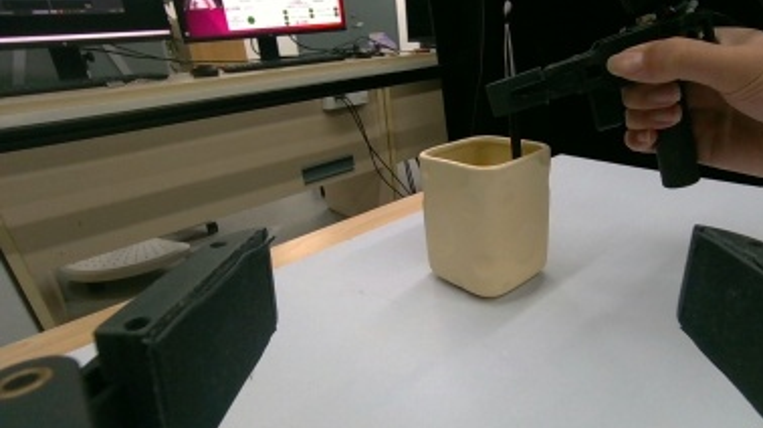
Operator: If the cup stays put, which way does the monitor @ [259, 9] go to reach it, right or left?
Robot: Right.
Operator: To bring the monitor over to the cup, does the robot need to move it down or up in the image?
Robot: Down.
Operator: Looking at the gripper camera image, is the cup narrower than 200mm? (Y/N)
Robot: Y.
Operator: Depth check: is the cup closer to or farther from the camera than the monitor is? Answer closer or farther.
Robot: Closer.
